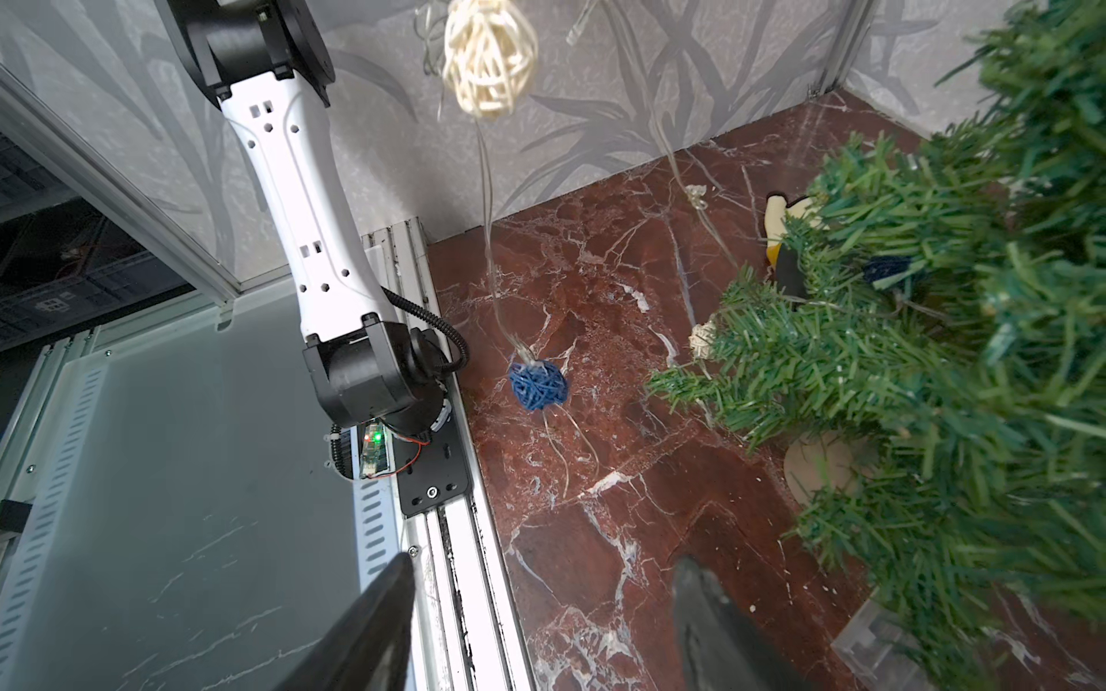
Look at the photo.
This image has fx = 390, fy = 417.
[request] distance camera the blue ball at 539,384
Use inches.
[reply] around 17 in
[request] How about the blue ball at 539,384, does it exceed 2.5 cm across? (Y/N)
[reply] Y
